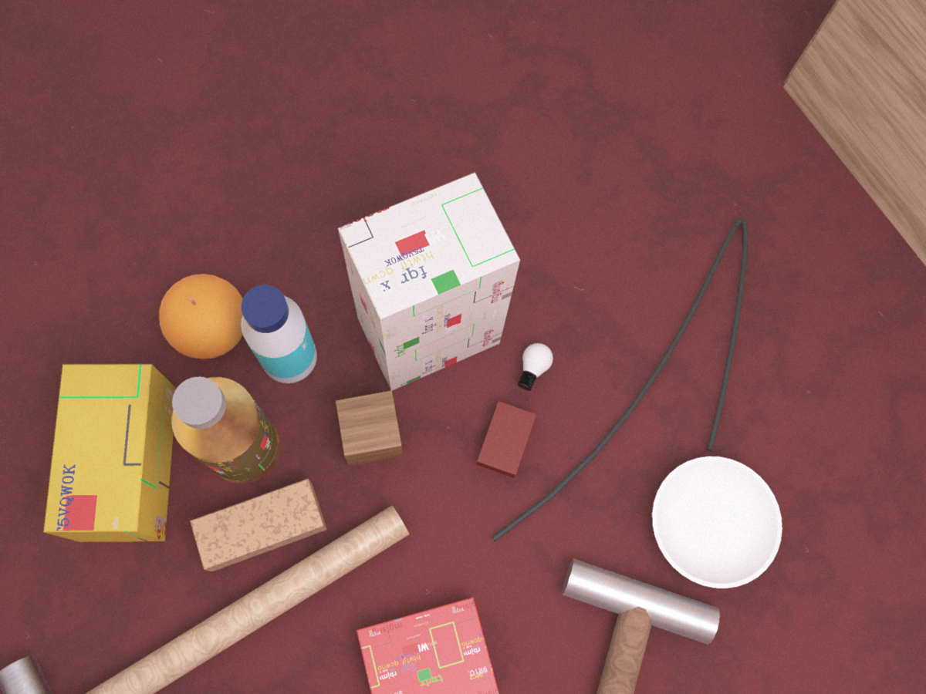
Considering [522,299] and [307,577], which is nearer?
[307,577]

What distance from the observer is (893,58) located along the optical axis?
70.4 cm

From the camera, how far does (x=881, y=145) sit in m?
0.765

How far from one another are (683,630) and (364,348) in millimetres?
319

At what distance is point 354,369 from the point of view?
2.460ft

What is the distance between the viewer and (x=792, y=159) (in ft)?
2.682

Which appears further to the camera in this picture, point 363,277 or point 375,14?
point 375,14

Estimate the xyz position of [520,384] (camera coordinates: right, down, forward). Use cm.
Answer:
(4.4, 2.9, 73.5)

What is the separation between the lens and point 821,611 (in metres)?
0.709

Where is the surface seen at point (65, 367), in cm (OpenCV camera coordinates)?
(-27.9, 1.4, 66.9)

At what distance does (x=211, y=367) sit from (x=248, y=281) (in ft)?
0.251

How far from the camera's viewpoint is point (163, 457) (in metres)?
0.702

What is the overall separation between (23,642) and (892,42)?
2.512ft

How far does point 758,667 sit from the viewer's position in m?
0.696

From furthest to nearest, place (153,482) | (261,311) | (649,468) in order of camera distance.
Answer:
(649,468)
(153,482)
(261,311)

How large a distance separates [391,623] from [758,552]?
27.4 centimetres

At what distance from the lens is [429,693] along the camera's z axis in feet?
2.155

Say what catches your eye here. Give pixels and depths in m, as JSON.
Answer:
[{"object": "bulb", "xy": [535, 364], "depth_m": 0.735}]
